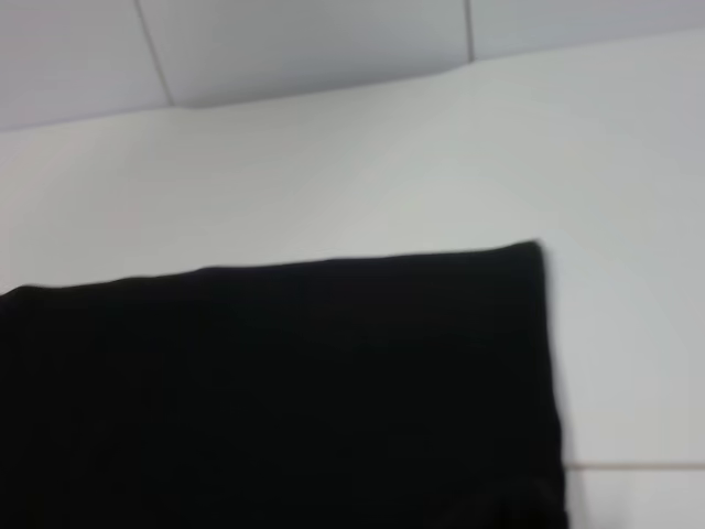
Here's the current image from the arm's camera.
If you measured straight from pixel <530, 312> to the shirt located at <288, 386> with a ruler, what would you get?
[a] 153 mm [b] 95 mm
a
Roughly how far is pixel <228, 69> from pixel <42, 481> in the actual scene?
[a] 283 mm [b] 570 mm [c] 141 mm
b
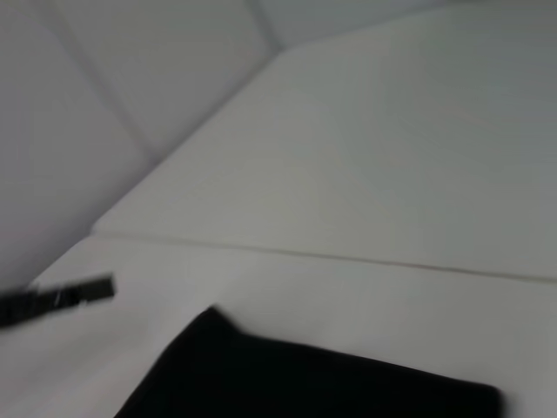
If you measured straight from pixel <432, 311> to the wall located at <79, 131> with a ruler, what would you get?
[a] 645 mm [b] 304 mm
a
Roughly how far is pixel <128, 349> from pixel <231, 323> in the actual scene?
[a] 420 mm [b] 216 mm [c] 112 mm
c
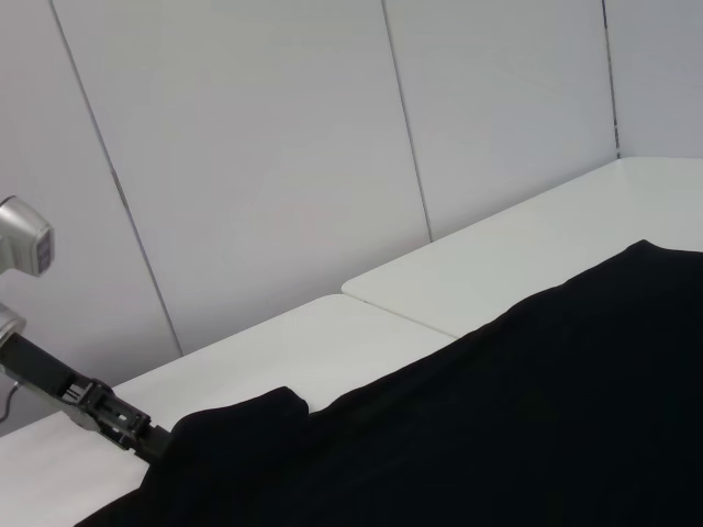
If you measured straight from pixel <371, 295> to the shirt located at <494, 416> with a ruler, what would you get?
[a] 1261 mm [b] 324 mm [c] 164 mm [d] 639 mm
b
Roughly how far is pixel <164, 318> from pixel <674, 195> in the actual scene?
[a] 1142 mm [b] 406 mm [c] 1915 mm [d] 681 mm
d
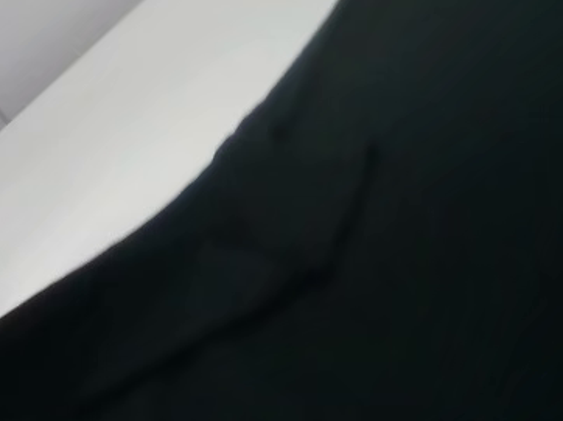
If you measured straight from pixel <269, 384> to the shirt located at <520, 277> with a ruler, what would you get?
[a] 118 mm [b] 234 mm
a
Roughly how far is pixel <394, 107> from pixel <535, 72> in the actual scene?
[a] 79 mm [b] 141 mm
a
